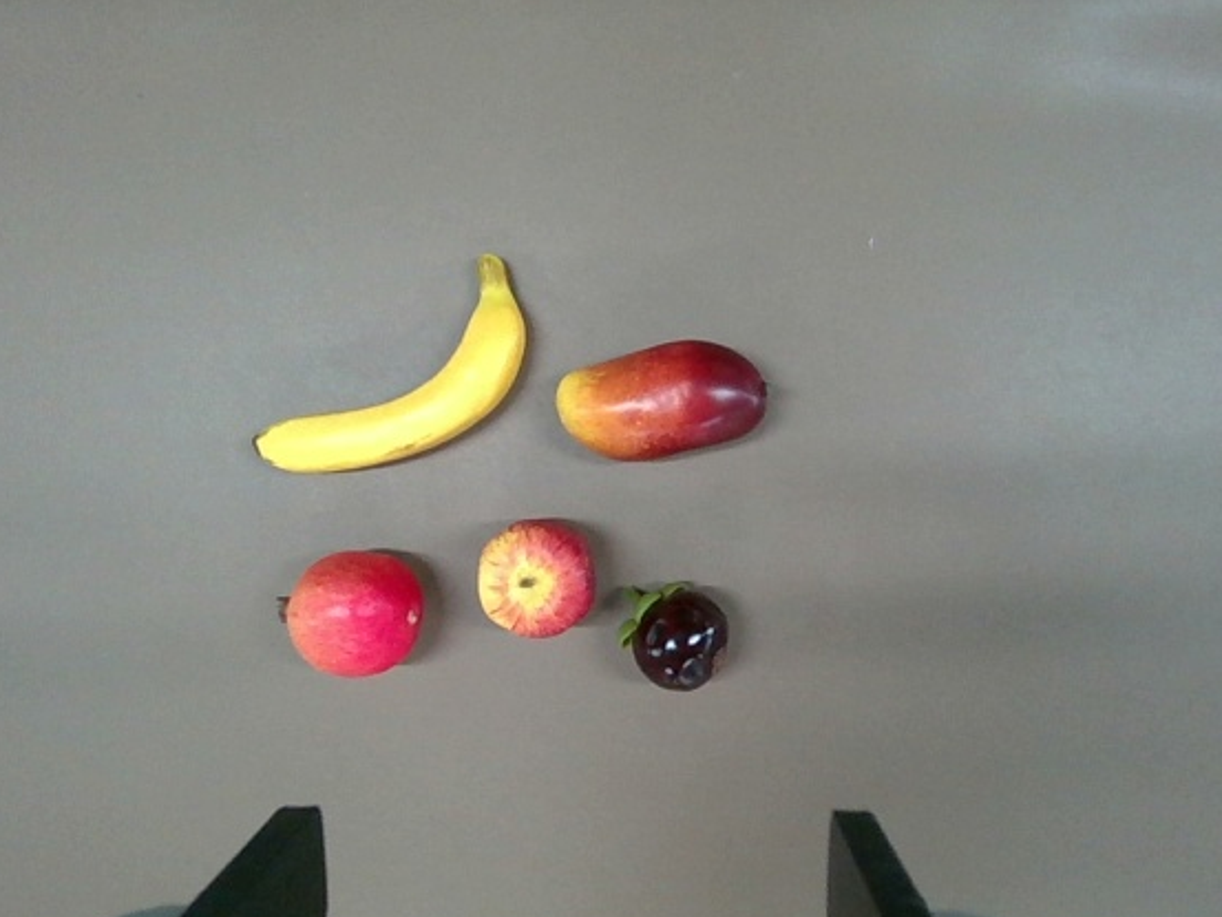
Pushing the banana rightward: does that bring it nearer the image centre?
(A) no (B) yes
(B) yes
For the banana to be deleted by the crop, which half of the frame should be trimmed off, left or right?
(A) left (B) right
(A) left
